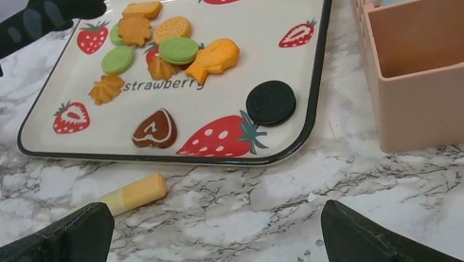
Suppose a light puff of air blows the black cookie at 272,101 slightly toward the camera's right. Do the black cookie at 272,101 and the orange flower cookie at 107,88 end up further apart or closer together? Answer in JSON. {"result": "further apart"}
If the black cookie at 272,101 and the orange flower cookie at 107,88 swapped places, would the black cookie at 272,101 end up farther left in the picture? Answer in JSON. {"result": "yes"}
